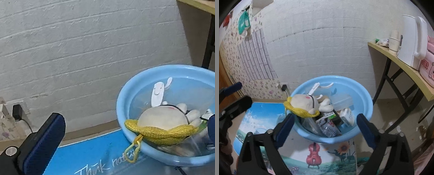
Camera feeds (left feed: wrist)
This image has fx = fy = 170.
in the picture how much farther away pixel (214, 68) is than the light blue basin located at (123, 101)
27.3 inches
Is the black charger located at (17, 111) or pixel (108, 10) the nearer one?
Pixel (108, 10)
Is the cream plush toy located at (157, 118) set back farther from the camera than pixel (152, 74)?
No
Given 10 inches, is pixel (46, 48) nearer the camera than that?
No
